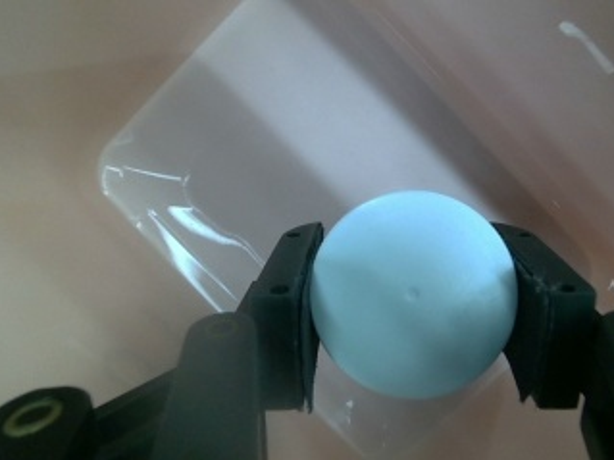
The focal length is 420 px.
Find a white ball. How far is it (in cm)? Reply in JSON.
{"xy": [412, 291], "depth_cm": 8.1}
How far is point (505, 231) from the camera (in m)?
0.100
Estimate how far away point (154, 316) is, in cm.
20.3
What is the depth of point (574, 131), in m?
0.180
